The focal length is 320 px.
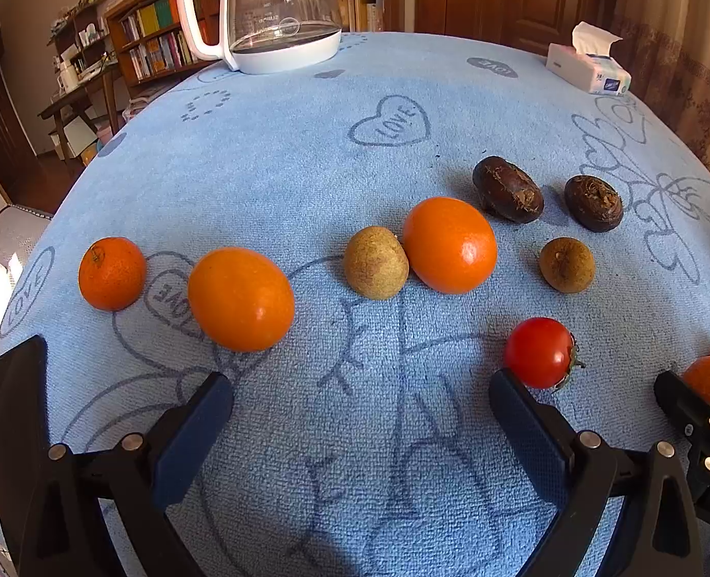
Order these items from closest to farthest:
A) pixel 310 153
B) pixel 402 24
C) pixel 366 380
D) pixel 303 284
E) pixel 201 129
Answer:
pixel 366 380, pixel 303 284, pixel 310 153, pixel 201 129, pixel 402 24

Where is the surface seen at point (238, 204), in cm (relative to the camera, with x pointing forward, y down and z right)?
(16.5, -4.7, -6.6)

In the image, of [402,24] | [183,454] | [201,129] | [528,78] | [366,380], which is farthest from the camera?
[402,24]

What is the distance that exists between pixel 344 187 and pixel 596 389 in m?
0.161

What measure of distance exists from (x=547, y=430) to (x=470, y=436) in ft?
0.107

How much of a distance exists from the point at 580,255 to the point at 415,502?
117 mm

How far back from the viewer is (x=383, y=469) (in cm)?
9.0

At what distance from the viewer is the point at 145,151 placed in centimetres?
20.7

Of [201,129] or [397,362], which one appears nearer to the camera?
[397,362]

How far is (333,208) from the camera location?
0.160m

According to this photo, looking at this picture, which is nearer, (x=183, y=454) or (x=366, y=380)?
(x=183, y=454)

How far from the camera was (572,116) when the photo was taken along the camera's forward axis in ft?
0.738

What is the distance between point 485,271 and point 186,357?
0.410 feet

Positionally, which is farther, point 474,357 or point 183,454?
point 474,357

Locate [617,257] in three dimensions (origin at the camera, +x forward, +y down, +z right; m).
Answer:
(0.135, -0.017, 0.152)

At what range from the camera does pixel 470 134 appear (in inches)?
7.83

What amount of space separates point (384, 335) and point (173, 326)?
0.303 feet

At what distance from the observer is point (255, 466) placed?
0.300 ft

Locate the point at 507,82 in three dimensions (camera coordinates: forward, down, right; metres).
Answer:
(0.265, -0.229, 0.169)

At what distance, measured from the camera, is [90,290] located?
0.111 meters

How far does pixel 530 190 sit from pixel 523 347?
0.080m

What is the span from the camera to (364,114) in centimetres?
21.6

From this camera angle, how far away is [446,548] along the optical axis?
0.238 ft
